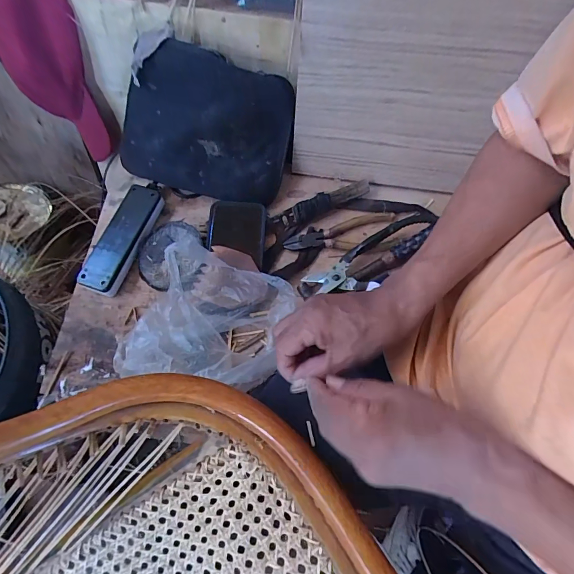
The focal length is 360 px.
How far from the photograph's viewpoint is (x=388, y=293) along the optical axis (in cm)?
30.1

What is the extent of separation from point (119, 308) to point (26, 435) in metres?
0.234

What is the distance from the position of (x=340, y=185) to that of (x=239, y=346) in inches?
11.70

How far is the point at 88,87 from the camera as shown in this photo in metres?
0.564

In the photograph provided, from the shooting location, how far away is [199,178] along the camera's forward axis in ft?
1.738

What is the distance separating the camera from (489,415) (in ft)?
0.839

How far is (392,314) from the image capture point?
11.49 inches

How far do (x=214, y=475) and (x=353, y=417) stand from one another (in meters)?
0.164

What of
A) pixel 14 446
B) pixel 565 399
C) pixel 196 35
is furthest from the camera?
pixel 196 35

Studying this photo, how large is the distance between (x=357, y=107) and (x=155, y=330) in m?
0.390

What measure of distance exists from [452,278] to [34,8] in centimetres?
59.0

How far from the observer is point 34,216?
2.609ft

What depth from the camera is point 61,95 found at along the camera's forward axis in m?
0.552

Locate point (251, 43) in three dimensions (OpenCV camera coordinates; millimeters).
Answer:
(-49, -336, 500)

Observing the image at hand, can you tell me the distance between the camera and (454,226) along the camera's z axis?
31.4 cm

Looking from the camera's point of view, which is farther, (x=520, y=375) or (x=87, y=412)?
(x=87, y=412)

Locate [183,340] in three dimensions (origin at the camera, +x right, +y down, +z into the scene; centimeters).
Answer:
(-11.9, 6.2, 41.6)

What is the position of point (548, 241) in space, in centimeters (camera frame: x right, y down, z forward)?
(19.8, -3.4, 27.4)

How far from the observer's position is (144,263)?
507 millimetres

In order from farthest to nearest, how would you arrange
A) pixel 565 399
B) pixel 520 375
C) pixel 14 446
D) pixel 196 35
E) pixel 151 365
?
pixel 196 35 > pixel 151 365 > pixel 14 446 > pixel 520 375 > pixel 565 399

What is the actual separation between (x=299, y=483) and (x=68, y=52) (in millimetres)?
620

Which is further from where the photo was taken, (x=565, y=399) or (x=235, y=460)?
(x=235, y=460)

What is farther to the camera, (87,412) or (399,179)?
(399,179)
